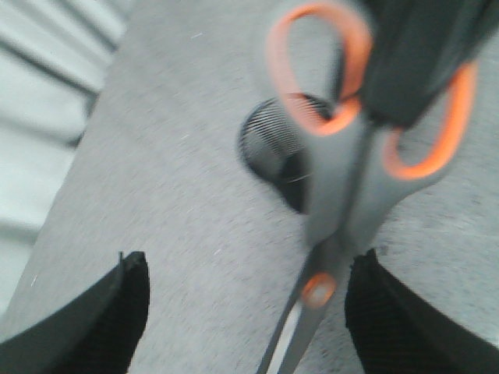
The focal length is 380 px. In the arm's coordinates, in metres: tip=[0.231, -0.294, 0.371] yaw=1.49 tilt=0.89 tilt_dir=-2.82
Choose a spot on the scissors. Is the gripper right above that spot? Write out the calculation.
Scissors: pixel (343, 195)
Spot straight below the gripper: (301, 303)
Error right in the image ≈ 0.025 m
Error up in the image ≈ 0.035 m
Image right, in the arm's axes = (cos(yaw), sin(yaw)) = (cos(1.49), sin(1.49)) = (0.081, 0.997)
Image up, in the arm's axes = (-sin(yaw), cos(yaw)) = (-0.997, 0.081)
Move = error right × image right + error up × image up = 0.025 × (0.081, 0.997) + 0.035 × (-0.997, 0.081) = (-0.033, 0.028) m
New position = tip + move = (0.231, -0.294) + (-0.033, 0.028) = (0.198, -0.266) m
Length of the move = √((-0.033)² + 0.028²) = 0.043 m
Lined up (within 0.02 m)? 0.043 ≥ 0.02, so no
